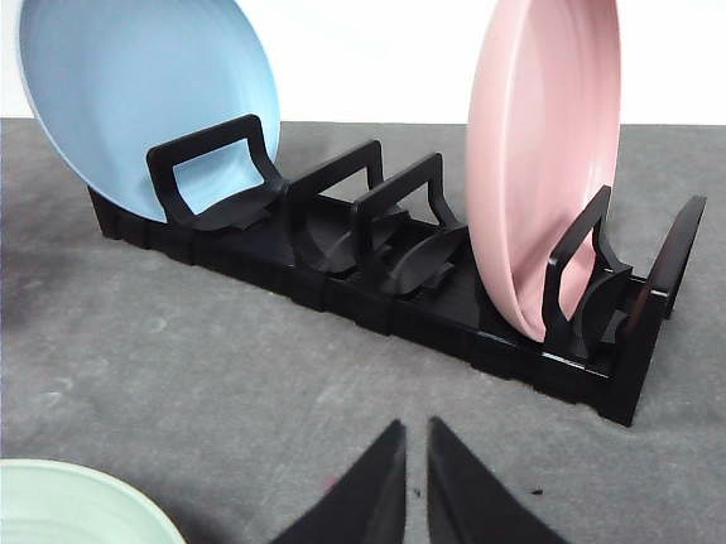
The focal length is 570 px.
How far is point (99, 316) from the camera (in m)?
0.355
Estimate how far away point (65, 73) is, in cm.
36.7
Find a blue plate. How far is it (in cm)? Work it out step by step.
Pixel: (128, 76)
Edges: (34, 111), (278, 111)
Span in pixels = 278 - 34 = 244 px
Real span: about 18.8 cm
Depth = focal length * real span / span in pixels = 570 * 18.8 / 244 = 43.9 cm
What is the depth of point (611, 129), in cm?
37.5
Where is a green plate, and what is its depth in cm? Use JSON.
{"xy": [80, 533], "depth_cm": 21.7}
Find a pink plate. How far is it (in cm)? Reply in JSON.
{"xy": [546, 100], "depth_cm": 32.8}
